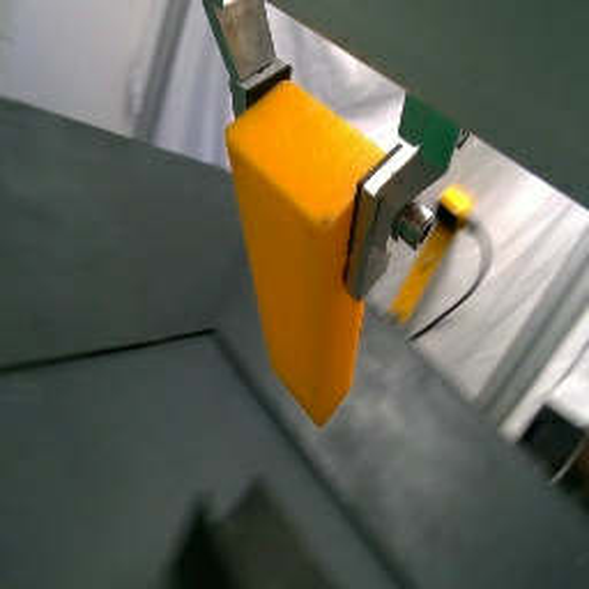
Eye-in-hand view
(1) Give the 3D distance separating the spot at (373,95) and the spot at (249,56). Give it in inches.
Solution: roughly 25.1 in
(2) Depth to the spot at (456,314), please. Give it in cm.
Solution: It's about 60.5 cm away.
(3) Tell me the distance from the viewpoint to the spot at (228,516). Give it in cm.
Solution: Approximately 36.5 cm.
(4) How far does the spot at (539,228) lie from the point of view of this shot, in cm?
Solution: I'd estimate 53.7 cm.
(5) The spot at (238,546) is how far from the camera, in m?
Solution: It's about 0.348 m away.
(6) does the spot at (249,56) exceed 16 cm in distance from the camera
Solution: no
